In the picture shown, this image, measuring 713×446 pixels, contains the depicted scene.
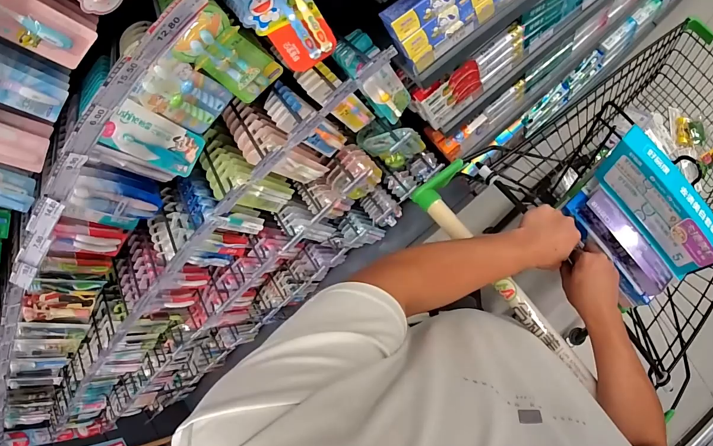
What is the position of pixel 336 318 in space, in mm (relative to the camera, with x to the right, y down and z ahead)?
(-15, 71, 264)

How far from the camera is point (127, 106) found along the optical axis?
42.1 centimetres

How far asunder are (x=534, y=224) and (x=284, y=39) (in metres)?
0.429

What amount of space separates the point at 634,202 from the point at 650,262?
101mm

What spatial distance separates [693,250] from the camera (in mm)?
335

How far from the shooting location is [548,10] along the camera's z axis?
2.230 ft

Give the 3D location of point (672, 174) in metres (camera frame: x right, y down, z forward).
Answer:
(0.404, -0.058, 0.335)

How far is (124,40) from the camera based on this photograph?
40.6cm

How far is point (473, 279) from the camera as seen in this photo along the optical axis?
40.1 centimetres

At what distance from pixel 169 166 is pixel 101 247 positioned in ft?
0.857

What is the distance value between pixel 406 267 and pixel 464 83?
573mm

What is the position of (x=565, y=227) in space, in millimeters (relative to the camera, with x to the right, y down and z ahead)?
(289, 8, 448)

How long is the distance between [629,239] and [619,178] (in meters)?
0.100

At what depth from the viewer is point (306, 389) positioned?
18.0 cm

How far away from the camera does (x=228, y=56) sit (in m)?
0.455

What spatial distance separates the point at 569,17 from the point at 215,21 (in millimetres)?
884

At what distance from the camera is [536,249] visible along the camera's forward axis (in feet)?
1.415

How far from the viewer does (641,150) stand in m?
0.358
